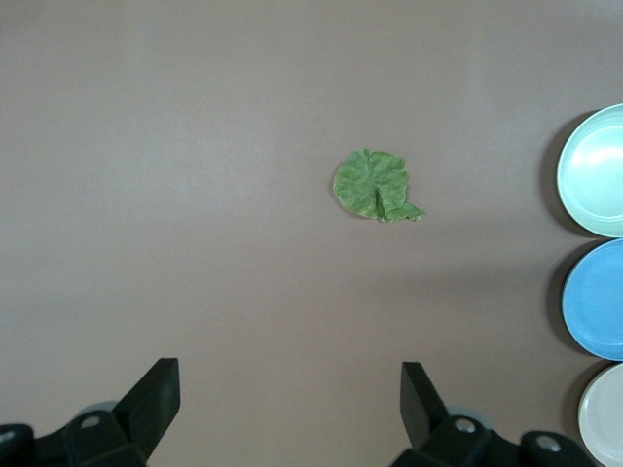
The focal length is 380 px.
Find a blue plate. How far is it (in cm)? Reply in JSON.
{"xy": [594, 287], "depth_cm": 58.5}
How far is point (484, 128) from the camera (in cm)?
57.9
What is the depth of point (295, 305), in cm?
62.3
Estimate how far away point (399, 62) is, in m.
0.570
